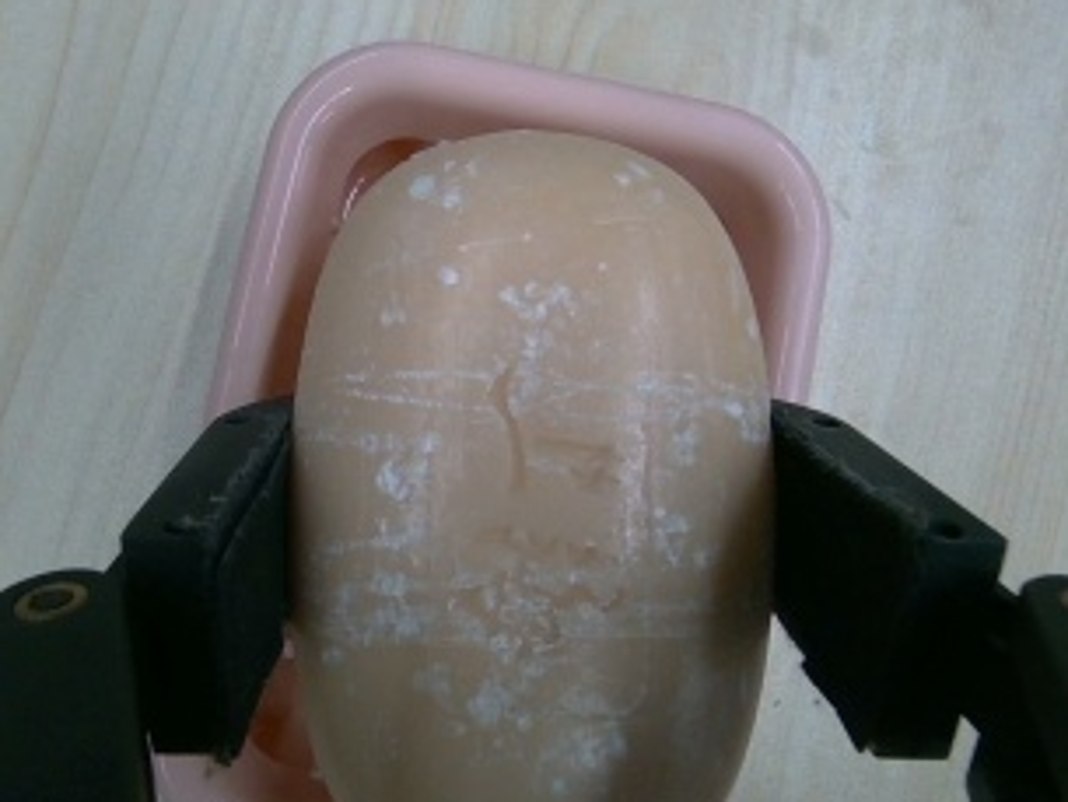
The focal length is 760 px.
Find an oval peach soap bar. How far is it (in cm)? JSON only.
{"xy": [534, 481], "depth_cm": 7.3}
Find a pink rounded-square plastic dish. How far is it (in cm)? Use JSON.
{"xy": [390, 96], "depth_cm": 11.4}
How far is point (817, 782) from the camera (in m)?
0.141
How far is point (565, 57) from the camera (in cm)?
14.4
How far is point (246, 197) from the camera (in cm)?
14.3
